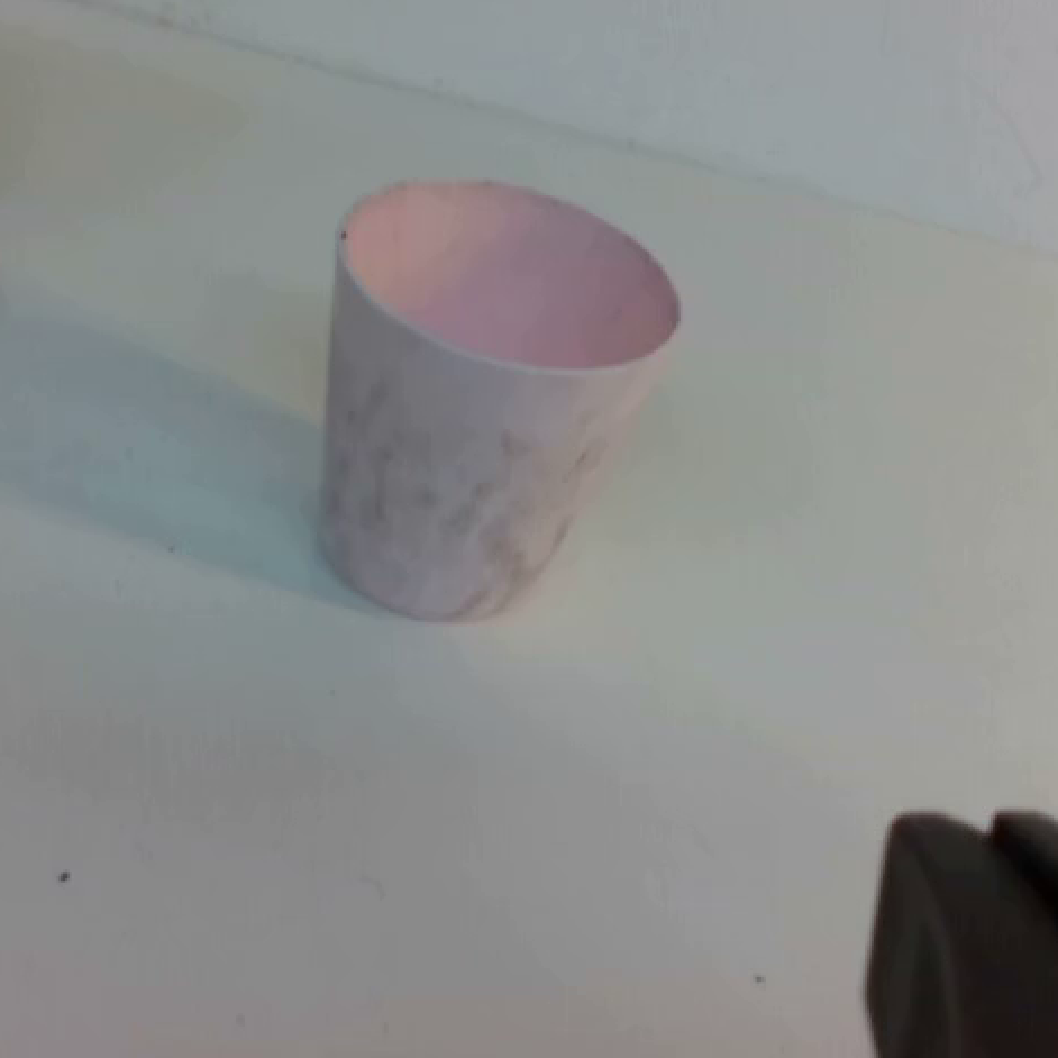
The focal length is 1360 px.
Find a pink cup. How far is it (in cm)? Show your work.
Location: (504, 326)
Opposite edges: (486, 614), (515, 190)
Size in the image = sqrt((515 - 486)^2 + (614 - 190)^2) = 425 px
Physical size: about 10.3 cm
Distance = focal length * physical size / size in the image = 1360 * 10.3 / 425 = 33.0 cm
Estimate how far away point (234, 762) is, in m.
0.293
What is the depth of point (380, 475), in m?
0.308
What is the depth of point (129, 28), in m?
0.556
